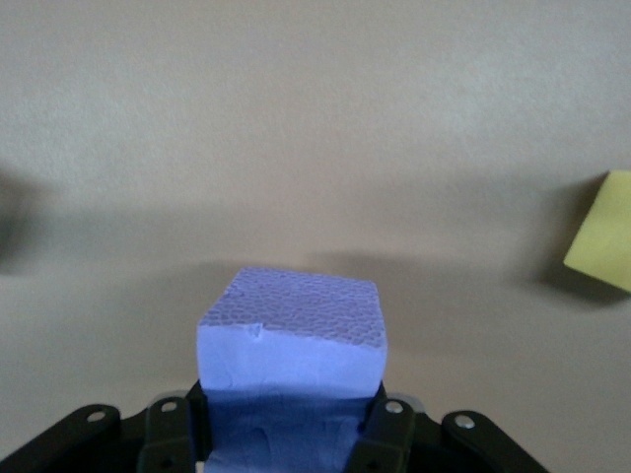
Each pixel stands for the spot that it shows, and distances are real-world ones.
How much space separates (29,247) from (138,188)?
8.0 centimetres

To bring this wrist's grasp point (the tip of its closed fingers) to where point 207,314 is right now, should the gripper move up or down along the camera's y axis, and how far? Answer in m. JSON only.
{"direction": "up", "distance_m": 0.038}

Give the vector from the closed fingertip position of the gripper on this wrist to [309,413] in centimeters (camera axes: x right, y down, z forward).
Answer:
(0.7, -0.6, -3.9)

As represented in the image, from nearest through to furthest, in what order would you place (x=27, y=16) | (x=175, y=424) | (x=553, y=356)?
(x=175, y=424) < (x=27, y=16) < (x=553, y=356)

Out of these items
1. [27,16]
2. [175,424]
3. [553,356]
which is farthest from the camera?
[553,356]

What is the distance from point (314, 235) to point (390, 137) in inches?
2.87

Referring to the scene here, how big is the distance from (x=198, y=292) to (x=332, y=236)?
91mm

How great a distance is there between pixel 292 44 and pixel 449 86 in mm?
91

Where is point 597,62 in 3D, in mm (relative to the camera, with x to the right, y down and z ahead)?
(158, -101, 214)

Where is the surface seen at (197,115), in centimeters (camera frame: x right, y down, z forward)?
(-6.9, -7.2, 21.8)

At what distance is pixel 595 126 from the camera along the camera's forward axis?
221 millimetres

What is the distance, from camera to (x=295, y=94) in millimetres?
216

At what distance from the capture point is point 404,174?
22.6cm

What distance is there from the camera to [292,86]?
0.707ft

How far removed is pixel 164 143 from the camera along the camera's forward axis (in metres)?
0.221

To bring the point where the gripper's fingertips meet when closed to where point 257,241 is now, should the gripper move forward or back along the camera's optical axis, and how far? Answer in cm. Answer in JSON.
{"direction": "forward", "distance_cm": 7.0}

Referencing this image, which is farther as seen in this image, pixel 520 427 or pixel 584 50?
pixel 520 427

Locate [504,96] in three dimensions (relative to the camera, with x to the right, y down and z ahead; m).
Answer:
(0.106, -0.083, 0.217)

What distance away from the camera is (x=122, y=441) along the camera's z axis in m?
0.104

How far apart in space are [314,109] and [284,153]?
0.030m

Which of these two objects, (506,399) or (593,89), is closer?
(593,89)

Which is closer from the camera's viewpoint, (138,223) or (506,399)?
(138,223)

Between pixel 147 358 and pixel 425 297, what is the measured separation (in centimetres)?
18.4

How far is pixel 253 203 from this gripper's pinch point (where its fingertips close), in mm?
110

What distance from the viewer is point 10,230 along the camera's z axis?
0.231m

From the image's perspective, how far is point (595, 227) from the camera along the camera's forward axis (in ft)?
0.736

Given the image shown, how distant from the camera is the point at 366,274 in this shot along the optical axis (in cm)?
23.8
